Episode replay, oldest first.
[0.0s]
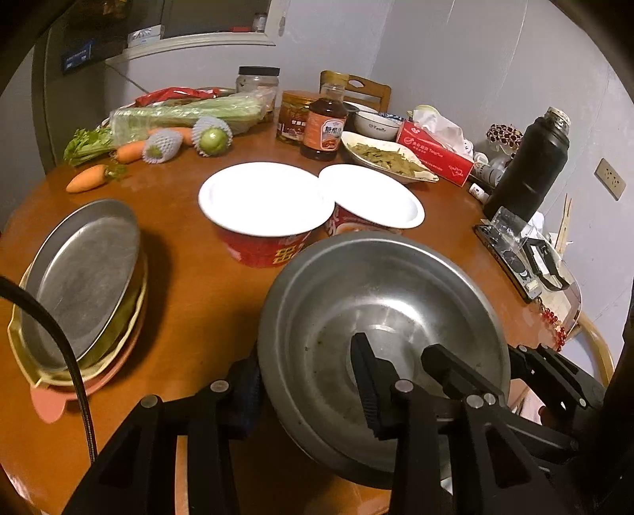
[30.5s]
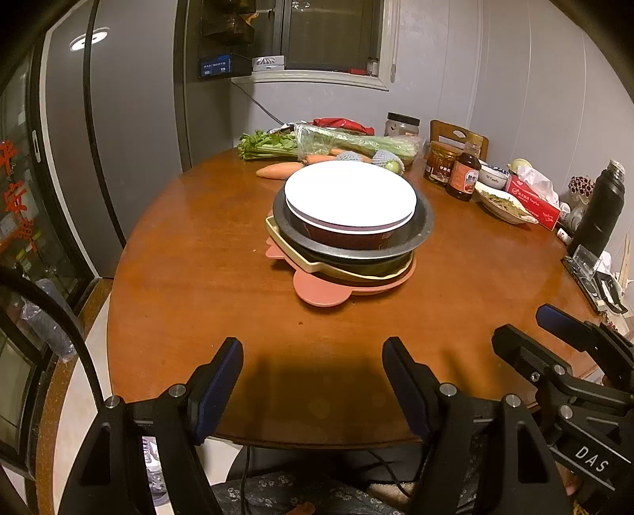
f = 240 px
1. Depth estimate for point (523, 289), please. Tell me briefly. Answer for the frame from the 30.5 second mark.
Close to 9.7 inches.
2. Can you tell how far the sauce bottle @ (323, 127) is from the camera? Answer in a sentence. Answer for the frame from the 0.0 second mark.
The camera is 12.4 inches from the sauce bottle @ (323, 127).
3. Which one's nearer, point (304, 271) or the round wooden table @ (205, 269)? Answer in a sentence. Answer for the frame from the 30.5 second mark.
Point (304, 271) is nearer the lens.
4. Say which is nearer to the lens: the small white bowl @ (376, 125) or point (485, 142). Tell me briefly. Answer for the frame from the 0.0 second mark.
Closer: the small white bowl @ (376, 125)
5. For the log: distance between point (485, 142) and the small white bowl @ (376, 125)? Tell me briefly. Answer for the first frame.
About 23.5 inches apart.
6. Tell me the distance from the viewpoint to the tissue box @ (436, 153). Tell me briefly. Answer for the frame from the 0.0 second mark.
Close to 16.6 inches.
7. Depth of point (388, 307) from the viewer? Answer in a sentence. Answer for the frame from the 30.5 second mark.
That's 8.4 inches.
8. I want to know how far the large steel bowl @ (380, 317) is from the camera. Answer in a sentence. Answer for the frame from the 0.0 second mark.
I'd say 6.3 inches.
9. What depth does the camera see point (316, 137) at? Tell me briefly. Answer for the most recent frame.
Looks like 17.9 inches.
